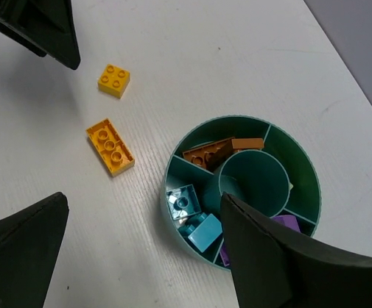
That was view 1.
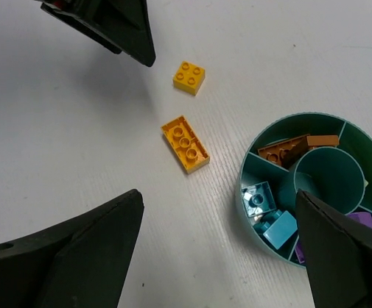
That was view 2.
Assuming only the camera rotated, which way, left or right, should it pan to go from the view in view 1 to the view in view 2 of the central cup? left
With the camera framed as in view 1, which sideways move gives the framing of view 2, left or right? left
